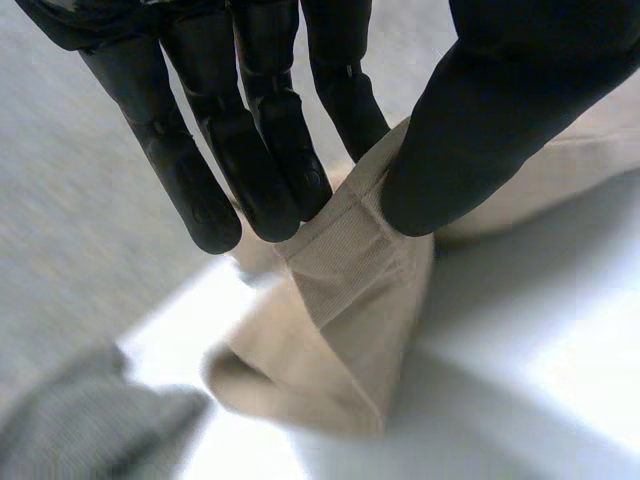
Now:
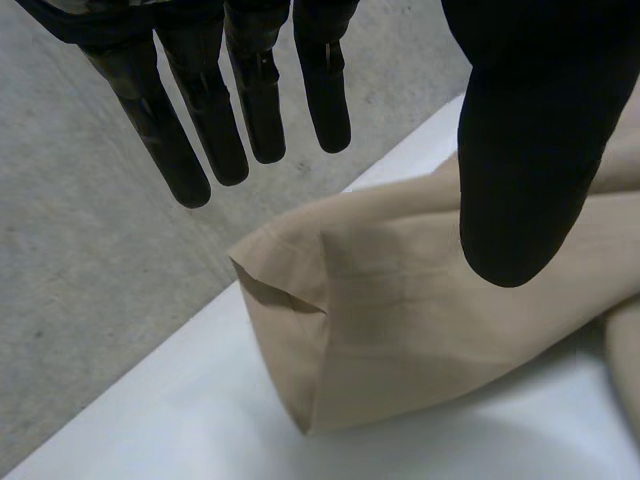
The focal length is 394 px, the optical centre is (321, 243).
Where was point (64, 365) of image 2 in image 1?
[150, 272]
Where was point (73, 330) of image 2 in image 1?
[155, 247]
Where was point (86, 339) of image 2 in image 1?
[164, 254]
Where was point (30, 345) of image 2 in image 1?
[127, 256]
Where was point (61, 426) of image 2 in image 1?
[150, 314]
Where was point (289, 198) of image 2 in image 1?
[324, 143]
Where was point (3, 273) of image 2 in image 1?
[105, 203]
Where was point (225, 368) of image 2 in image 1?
[258, 276]
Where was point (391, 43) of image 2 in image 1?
out of view
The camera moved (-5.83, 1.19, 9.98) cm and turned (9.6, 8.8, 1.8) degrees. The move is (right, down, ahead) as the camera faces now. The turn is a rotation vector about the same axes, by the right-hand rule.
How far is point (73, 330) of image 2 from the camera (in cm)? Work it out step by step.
Same point in image 1: (155, 247)
Lens distortion: small
Corrected for the turn = (155, 247) rotated by (-9.6, -8.8, -1.8) degrees = (76, 324)
Shift in y = 324 - 330 = -6 px, too small to triangulate
Estimated depth ≈ 45.7 cm
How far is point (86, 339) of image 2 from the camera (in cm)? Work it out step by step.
Same point in image 1: (164, 254)
Lens distortion: small
Corrected for the turn = (164, 254) rotated by (-9.6, -8.8, -1.8) degrees = (86, 331)
Shift in y = 331 - 339 = -8 px, too small to triangulate
Estimated depth ≈ 46.4 cm
